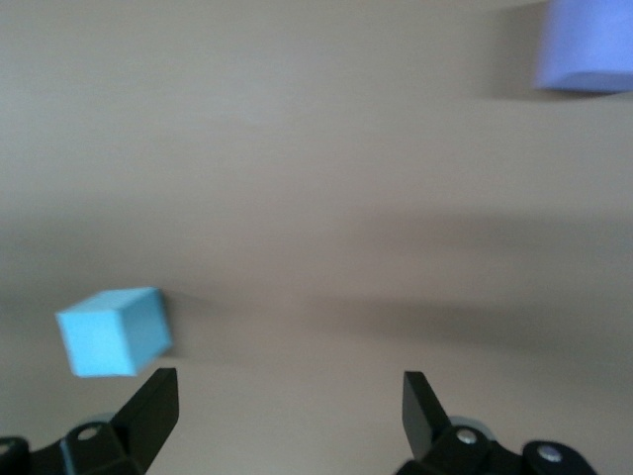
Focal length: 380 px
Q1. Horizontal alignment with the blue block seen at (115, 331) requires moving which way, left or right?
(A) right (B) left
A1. B

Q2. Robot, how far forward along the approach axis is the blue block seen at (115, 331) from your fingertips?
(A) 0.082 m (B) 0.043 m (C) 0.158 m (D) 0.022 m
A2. C

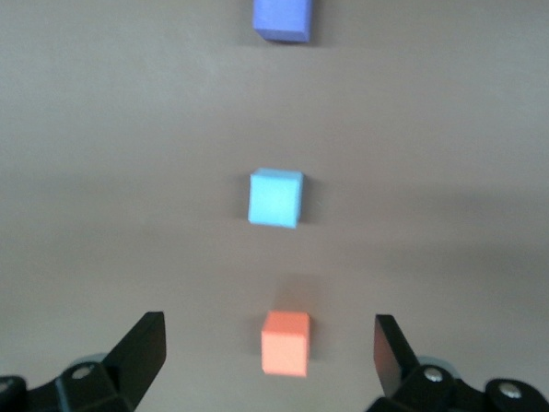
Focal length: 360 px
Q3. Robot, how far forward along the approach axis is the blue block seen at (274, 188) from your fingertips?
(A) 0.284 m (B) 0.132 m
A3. A

